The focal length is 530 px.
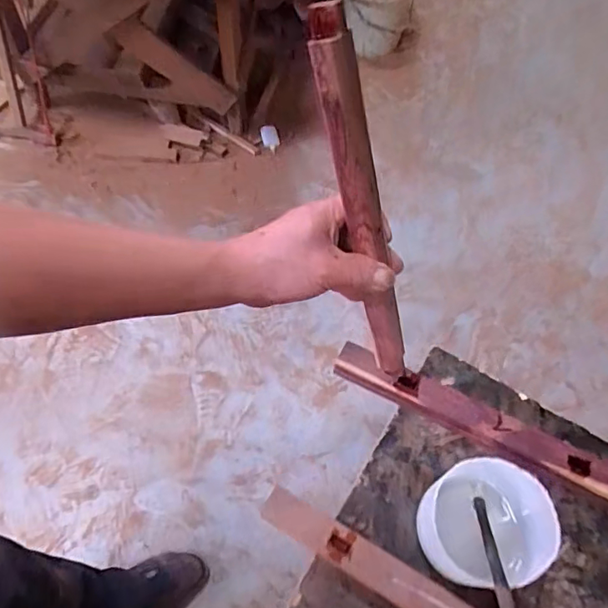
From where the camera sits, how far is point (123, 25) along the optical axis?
149.1cm

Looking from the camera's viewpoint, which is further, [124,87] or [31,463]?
[124,87]

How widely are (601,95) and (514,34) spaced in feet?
1.314

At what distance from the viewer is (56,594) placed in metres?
0.660

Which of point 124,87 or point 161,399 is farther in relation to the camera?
point 124,87

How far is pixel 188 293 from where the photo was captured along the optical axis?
372 mm

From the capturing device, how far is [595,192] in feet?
5.339

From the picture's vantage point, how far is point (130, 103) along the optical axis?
5.375 feet

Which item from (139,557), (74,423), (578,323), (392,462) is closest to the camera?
(392,462)

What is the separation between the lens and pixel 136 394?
131.4 cm

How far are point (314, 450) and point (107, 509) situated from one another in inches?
18.73

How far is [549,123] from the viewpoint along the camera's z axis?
1700mm

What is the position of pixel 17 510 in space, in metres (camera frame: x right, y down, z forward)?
(-0.629, 0.453, 1.181)

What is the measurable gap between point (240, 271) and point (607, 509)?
0.426 m

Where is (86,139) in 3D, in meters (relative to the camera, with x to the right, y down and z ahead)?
(-0.664, -0.503, 1.634)

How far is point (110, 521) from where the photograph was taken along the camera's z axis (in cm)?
117.0

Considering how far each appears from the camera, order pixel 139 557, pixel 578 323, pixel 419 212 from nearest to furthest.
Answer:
pixel 139 557 → pixel 578 323 → pixel 419 212

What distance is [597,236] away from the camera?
154.2cm

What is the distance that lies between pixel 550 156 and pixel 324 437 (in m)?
1.138

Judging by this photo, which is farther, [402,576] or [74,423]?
[74,423]

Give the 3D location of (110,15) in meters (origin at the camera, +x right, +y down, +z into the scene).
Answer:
(-0.519, -0.776, 1.436)

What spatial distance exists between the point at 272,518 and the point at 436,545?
0.149 m

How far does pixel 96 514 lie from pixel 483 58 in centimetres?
183.3
